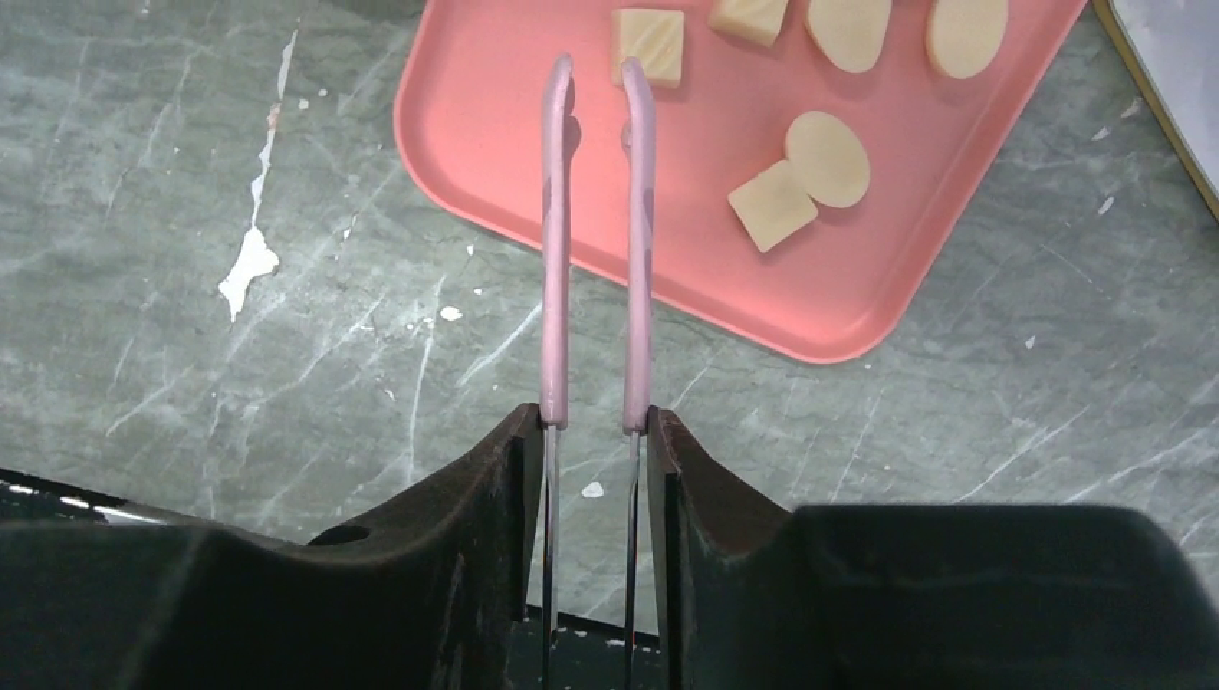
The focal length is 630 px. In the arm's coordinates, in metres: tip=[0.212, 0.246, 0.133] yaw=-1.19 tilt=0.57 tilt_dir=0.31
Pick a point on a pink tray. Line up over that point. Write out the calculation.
Pink tray: pixel (814, 298)
Spot straight below the gripper: (595, 299)
Offset right in the image ≈ 0.097 m
Offset up in the image ≈ -0.001 m
Image right, in the arm's axes = (cos(yaw), sin(yaw)) = (cos(-1.19), sin(-1.19)) = (0.372, -0.928)
Image up, in the arm's axes = (-sin(yaw), cos(yaw)) = (0.928, 0.372)
Move = offset right × image right + offset up × image up = 0.097 × (0.372, -0.928) + (-0.001) × (0.928, 0.372) = (0.035, -0.090) m
New position = tip + move = (0.212, 0.246) + (0.035, -0.090) = (0.247, 0.156) m
Length of the move = √(0.035² + (-0.090)²) = 0.097 m
Already lined up (within 0.02 m)? 0.097 ≥ 0.02, so no
